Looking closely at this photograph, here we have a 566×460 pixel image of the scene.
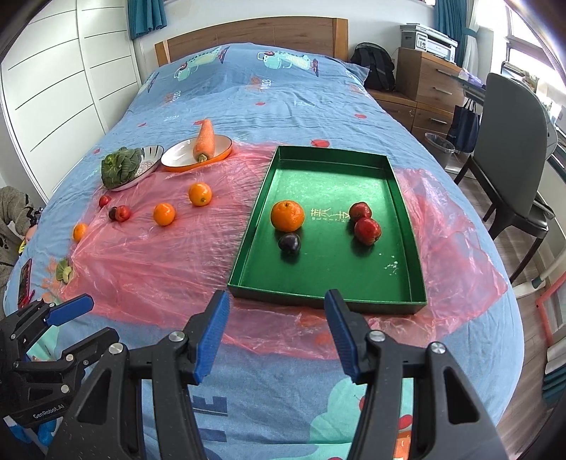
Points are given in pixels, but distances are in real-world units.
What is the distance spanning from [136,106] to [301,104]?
3.484 feet

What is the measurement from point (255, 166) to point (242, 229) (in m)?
0.157

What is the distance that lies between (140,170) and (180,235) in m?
0.287

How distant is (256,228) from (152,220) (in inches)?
7.52

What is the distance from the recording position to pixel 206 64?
2.917 feet

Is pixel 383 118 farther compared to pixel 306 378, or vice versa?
pixel 383 118

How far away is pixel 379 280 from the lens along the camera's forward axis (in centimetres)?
24.1

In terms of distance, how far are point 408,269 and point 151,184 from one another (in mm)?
468

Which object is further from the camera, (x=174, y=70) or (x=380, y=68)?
(x=380, y=68)

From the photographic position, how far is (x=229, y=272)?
263 mm

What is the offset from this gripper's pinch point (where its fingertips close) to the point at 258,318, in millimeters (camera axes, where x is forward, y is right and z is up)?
(87, -20, -48)

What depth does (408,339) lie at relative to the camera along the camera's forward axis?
17.2cm

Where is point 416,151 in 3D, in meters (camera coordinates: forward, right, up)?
(0.452, 0.368, 0.225)

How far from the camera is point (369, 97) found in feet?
2.867

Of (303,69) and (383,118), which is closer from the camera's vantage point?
(383,118)

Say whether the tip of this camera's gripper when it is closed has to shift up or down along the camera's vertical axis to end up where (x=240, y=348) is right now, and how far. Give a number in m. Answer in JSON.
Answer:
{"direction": "down", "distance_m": 0.079}

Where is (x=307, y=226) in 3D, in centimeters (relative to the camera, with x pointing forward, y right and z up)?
(30.3, 4.4, 1.6)

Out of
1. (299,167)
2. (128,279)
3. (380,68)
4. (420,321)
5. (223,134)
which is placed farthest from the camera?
(380,68)

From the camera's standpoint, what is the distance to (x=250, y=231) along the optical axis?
0.281 metres

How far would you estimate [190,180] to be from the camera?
1.235 feet

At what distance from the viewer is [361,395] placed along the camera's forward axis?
15.9cm

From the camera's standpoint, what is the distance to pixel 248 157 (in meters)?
0.412

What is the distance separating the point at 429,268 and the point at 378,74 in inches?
63.06

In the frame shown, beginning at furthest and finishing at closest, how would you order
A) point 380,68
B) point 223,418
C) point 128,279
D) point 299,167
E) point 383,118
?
point 380,68, point 383,118, point 299,167, point 128,279, point 223,418

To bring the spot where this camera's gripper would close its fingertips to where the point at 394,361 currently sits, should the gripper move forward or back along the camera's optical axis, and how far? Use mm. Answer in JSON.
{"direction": "back", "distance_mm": 71}

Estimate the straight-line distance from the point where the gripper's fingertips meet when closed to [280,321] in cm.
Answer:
9.3

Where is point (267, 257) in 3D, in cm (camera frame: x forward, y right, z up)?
(27.5, -1.1, -2.4)
